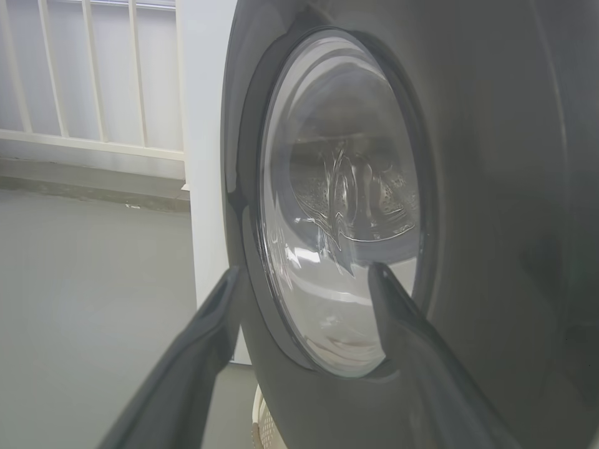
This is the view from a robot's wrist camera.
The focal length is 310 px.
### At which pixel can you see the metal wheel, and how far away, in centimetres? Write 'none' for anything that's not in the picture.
none

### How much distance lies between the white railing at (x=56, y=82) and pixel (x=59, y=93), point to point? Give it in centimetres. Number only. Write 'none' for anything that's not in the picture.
4.3

